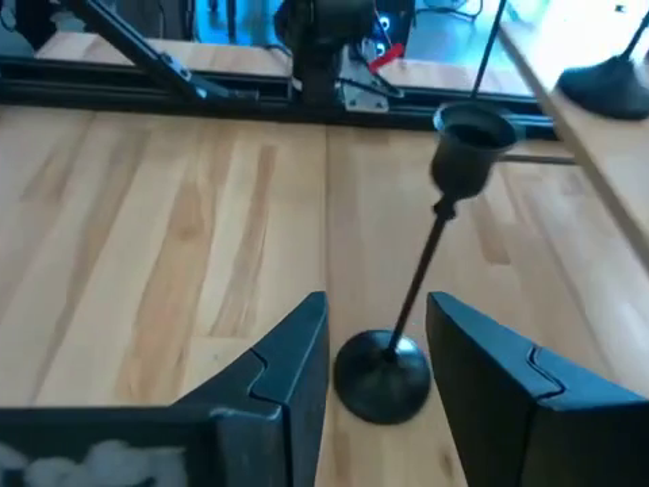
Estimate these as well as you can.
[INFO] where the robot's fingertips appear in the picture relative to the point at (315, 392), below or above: above
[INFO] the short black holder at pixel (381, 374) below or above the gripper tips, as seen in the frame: below
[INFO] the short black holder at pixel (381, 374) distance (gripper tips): 20.0 centimeters
